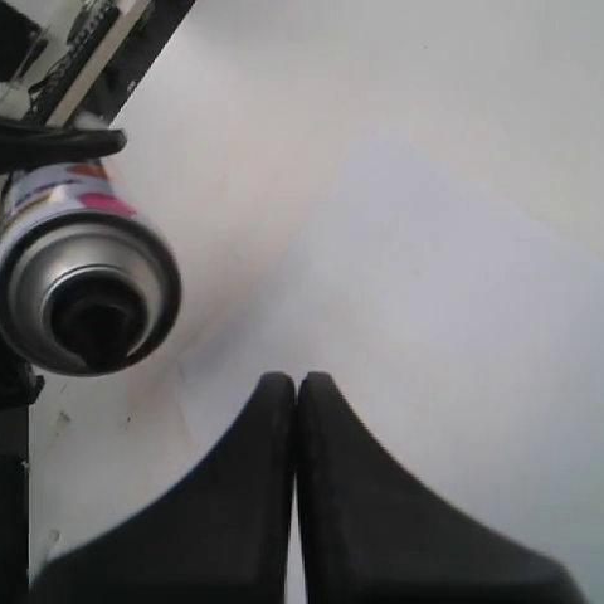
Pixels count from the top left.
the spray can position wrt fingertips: 6 centimetres to the left, 0 centimetres up, 8 centimetres forward
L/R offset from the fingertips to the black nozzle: 6 centimetres to the left
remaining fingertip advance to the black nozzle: 8 centimetres
